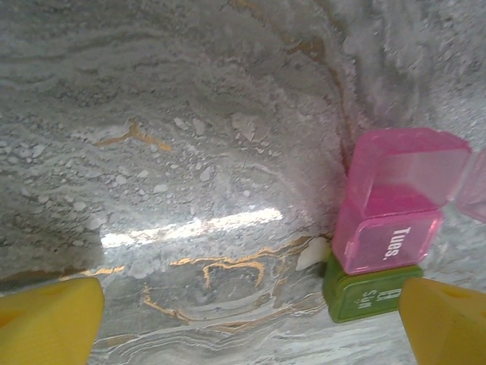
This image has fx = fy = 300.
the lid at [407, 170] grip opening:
42 mm
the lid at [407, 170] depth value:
110 mm
